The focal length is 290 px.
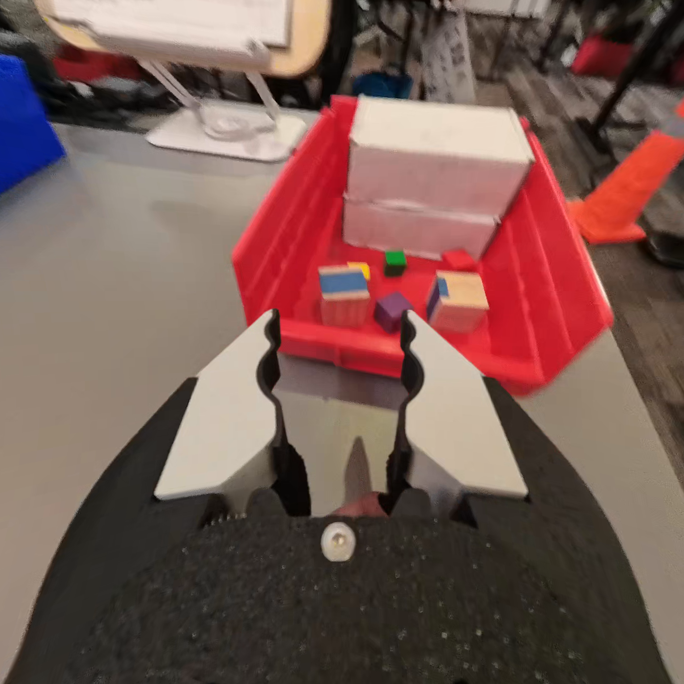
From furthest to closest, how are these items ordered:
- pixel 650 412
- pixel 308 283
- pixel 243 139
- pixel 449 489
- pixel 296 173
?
pixel 650 412 > pixel 243 139 > pixel 308 283 > pixel 296 173 > pixel 449 489

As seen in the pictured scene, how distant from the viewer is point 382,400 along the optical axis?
234 mm

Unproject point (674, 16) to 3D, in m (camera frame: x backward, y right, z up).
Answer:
(-1.578, 1.828, 1.794)

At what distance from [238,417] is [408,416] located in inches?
1.78

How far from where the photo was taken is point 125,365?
0.24 meters

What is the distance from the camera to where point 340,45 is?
133.0 centimetres

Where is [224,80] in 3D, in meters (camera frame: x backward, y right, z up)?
(-2.298, -0.928, 2.072)

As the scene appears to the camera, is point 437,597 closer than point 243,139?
Yes

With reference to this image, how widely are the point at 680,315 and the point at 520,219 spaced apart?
151.0 cm

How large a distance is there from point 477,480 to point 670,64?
16.751 ft

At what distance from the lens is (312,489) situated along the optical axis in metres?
0.20

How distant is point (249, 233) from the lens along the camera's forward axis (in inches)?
7.14

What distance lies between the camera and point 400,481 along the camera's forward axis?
7.72 inches

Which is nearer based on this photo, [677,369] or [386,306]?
[386,306]

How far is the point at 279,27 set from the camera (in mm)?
322

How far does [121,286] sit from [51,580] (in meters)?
0.31

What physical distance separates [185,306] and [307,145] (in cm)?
18.6

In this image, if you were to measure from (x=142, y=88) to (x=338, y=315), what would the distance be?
58.8 centimetres

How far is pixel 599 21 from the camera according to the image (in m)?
2.98

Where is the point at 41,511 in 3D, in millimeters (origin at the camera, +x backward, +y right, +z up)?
(-183, -187, -105)

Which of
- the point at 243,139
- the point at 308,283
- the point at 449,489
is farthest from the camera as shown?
the point at 243,139

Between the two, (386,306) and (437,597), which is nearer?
(437,597)

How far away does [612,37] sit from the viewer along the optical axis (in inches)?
110.35
